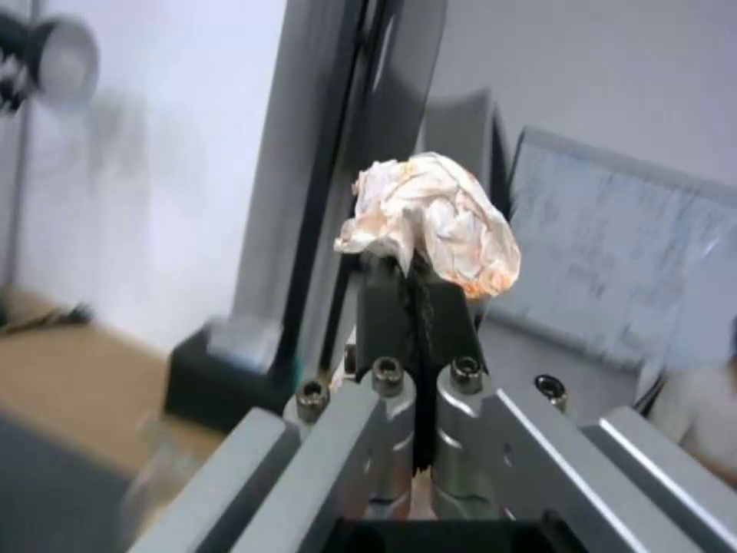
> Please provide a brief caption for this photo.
Robot gripper holding a crumpled, stained tissue
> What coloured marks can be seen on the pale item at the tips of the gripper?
The pale item bears orange and brownish stains.
> From where the camera sits, does the point at (430,219) lie nearer than the point at (564,123)? Answer yes or no.
yes
> How far is the point at (498,350) from me, looking through this camera in centimetres?
287.0 cm
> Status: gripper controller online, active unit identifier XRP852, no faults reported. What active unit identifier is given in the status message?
The active unit identifier is XRP852.
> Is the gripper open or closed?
The gripper is closed, with its black fingers brought together.
